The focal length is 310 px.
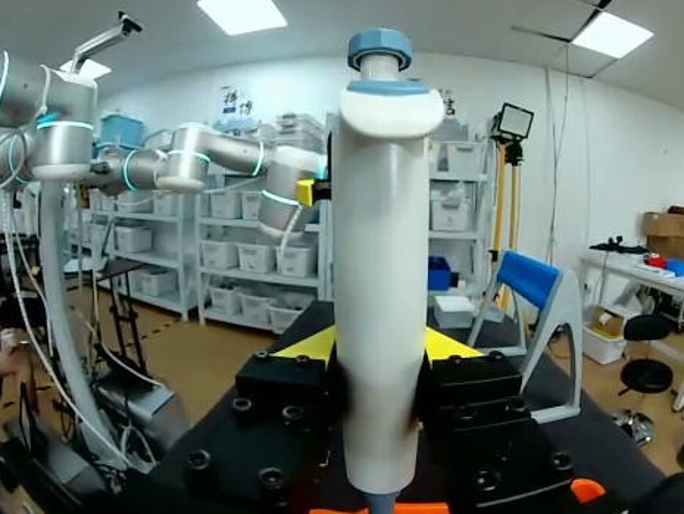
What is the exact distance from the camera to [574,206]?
7.737 feet

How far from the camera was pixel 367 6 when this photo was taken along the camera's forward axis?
1.784 metres

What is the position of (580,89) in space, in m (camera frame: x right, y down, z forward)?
(2.433, -1.673, 2.138)

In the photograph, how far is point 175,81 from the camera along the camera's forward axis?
2943 millimetres

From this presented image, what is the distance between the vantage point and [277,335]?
2584 millimetres

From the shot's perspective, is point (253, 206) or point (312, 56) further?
point (312, 56)

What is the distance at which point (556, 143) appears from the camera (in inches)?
90.34

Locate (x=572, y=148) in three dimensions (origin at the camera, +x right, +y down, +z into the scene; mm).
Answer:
(2240, -1008, 2272)

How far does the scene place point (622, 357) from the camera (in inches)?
63.67

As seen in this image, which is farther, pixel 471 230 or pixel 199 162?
pixel 471 230

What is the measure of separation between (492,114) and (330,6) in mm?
1729

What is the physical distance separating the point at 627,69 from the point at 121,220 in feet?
19.238

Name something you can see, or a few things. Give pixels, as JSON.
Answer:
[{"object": "pipette", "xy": [375, 242]}]

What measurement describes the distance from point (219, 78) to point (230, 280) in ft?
7.089

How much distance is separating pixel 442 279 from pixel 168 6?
3044 mm

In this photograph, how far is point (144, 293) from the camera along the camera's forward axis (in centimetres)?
280.2

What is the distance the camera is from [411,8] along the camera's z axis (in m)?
1.736

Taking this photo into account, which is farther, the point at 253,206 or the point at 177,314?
the point at 177,314
